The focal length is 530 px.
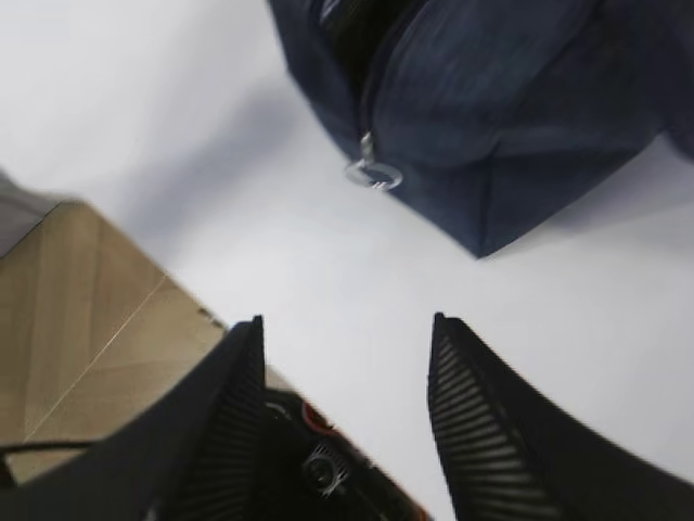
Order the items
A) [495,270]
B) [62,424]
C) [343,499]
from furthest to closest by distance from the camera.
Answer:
[62,424] > [343,499] > [495,270]

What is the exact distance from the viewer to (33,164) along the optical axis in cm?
40.9

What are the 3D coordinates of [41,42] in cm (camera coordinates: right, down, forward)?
(-25.4, -16.4, 44.4)

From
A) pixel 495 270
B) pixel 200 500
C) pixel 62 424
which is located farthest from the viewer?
pixel 62 424

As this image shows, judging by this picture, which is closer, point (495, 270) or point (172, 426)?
point (172, 426)

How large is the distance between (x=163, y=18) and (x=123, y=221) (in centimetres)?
16.8

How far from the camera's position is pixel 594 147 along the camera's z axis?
208mm

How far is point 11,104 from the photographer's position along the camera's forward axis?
0.432 metres

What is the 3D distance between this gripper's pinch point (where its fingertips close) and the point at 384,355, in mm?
195

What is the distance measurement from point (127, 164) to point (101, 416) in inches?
40.27

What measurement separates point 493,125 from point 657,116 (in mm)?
61

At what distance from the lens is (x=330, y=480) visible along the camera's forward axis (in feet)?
1.978

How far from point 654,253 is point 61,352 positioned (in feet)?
4.373

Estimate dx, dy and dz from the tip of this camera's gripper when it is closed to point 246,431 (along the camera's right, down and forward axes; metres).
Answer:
(-0.018, 0.011, -0.019)

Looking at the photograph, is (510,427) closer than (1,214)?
Yes

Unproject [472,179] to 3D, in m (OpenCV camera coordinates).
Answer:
(0.054, -0.027, 0.236)

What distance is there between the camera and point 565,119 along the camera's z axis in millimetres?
190

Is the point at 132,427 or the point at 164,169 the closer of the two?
the point at 132,427

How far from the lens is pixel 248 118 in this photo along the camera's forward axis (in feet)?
1.236

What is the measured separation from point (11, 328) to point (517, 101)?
4.914 ft

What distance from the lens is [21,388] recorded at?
50.65 inches

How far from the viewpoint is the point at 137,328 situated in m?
1.255

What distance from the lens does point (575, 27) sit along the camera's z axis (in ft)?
0.532

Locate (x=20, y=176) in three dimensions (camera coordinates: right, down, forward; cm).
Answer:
(-25.1, -4.9, 40.8)

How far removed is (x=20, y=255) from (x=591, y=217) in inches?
58.36

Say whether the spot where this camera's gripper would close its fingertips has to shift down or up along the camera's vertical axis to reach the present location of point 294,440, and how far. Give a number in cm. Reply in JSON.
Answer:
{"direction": "down", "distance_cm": 20.8}

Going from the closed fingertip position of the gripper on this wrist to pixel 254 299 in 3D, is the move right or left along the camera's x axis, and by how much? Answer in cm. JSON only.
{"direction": "left", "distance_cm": 5.9}
